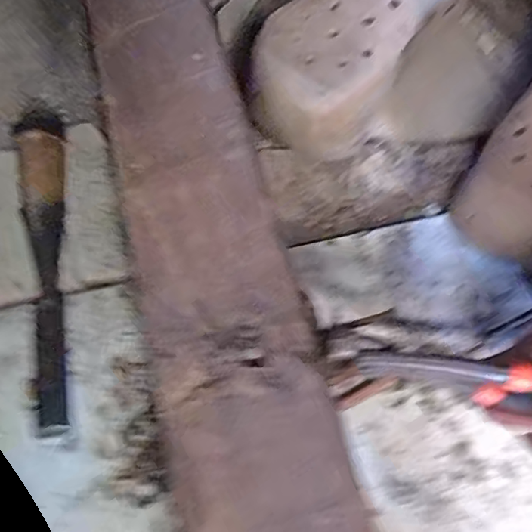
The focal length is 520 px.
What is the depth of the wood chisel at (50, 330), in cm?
38.7
